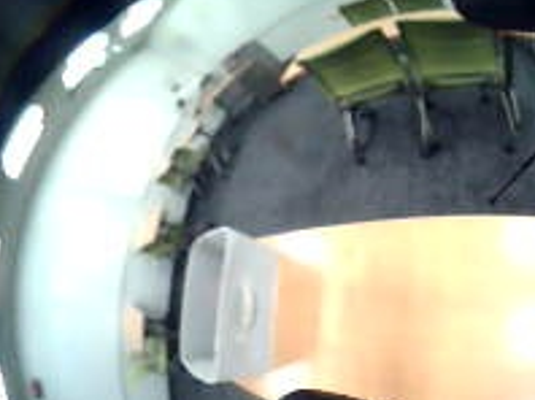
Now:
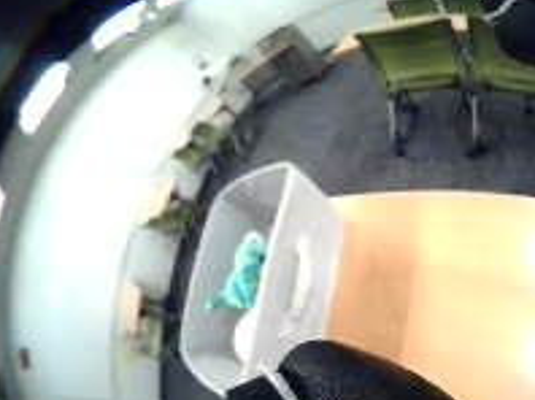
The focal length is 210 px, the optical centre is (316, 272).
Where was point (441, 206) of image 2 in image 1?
[342, 238]
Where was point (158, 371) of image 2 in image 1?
[167, 386]
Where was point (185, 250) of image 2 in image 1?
[179, 270]
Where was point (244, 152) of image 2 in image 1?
[223, 171]
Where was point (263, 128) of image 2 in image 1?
[239, 144]
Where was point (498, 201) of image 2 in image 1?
[385, 229]
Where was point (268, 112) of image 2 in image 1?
[243, 127]
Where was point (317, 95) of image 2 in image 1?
[285, 109]
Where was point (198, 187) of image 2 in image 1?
[185, 209]
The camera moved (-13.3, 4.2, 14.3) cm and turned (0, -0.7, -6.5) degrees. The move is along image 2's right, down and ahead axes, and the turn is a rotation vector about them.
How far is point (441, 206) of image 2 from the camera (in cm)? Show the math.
In image 1: (342, 238)
Lens distortion: too large to triangulate
Estimated depth: about 29.9 cm
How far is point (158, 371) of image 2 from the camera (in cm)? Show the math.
In image 1: (167, 386)
Lens distortion: too large to triangulate
Estimated depth: about 202.6 cm
